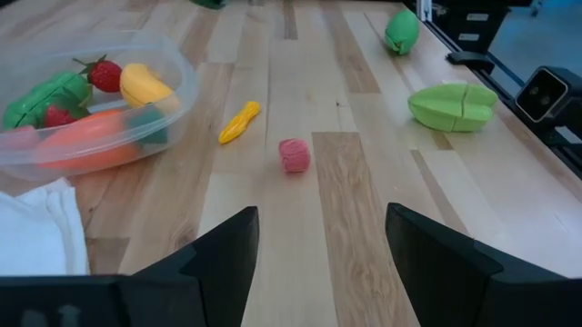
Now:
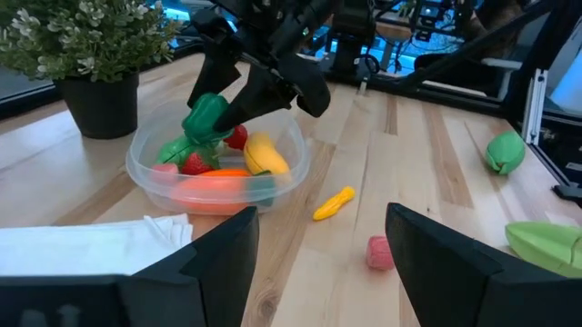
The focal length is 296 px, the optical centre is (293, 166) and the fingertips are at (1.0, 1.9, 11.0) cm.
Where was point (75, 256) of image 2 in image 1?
out of view
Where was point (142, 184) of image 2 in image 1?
out of view
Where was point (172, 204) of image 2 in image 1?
[39, 171]
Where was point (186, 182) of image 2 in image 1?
[49, 140]
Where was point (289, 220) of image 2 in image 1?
[193, 151]
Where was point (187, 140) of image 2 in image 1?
[39, 94]
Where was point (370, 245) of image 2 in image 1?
[281, 151]
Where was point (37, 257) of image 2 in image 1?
out of view
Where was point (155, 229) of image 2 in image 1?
[23, 207]
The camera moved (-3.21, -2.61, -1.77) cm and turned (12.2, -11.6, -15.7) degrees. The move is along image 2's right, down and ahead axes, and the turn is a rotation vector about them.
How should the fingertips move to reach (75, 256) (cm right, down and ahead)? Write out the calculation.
Same point in image 1: out of view, so can't triangulate
Depth by eye ~ 22.1 cm
Right of the camera ~ -16.6 cm
Down from the camera ~ 6.8 cm
From the fingertips = (right, down, depth) - fingertips = (-16.6, 6.8, 22.1) - (1.0, 1.9, 11.0) = (-17.6, 4.9, 11.1) cm
Would closing now pinch that exact spot? no
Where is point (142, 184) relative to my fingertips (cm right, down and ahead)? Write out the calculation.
Same point in image 1: out of view, so can't triangulate
Depth by eye ~ 24.7 cm
Right of the camera ~ -12.8 cm
Down from the camera ~ 1.5 cm
From the fingertips = (right, down, depth) - fingertips = (-12.8, 1.5, 24.7) - (1.0, 1.9, 11.0) = (-13.8, -0.4, 13.7) cm
Would closing now pinch that exact spot? no
